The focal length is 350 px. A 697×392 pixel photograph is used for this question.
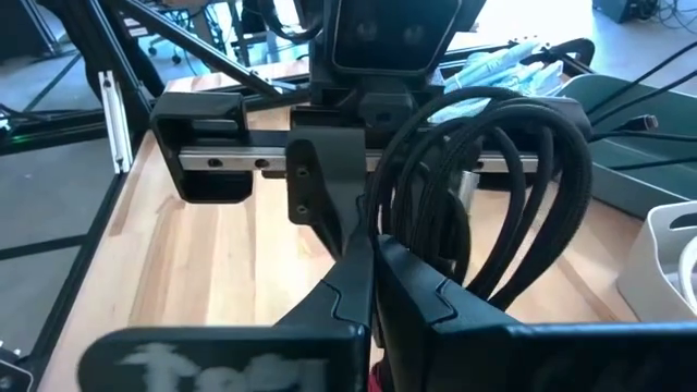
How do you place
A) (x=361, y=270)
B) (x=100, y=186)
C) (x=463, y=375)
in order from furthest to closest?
(x=100, y=186) → (x=361, y=270) → (x=463, y=375)

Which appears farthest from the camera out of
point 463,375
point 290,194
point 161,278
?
point 161,278

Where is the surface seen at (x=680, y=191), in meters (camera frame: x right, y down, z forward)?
(0.372, -0.003, 0.391)

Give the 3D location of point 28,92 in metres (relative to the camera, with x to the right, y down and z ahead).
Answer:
(-2.719, -0.867, 2.989)

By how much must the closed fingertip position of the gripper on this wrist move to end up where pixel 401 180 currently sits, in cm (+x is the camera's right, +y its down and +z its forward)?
(0.8, -2.3, 1.3)

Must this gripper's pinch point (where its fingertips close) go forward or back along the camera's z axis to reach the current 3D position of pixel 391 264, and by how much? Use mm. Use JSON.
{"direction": "back", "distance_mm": 21}

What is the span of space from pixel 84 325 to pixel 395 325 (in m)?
0.380

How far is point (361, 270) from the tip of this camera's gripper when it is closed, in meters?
0.028

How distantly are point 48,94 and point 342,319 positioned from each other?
391.4 centimetres

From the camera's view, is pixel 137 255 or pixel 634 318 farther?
pixel 137 255

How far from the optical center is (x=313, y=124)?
0.493 ft

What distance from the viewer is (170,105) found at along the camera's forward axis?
0.445 feet

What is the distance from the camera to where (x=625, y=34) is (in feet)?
8.988

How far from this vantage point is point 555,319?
0.995 ft

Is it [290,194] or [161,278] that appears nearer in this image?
[290,194]

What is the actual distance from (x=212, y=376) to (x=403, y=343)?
5.4cm

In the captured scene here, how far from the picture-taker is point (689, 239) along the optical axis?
0.303 metres

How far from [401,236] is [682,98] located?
46.6 cm

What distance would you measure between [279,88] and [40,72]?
13.051 feet

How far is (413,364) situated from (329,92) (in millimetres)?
117

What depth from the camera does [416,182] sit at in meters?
0.128

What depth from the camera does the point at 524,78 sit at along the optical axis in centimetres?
40.8

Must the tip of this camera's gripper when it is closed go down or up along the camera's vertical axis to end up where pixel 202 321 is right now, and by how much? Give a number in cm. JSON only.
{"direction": "down", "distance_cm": 10.2}

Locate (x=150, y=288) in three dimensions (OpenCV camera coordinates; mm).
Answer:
(-203, 98, 364)

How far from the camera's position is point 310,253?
37.9 cm

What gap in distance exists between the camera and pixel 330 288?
73mm

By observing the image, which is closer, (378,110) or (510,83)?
(378,110)
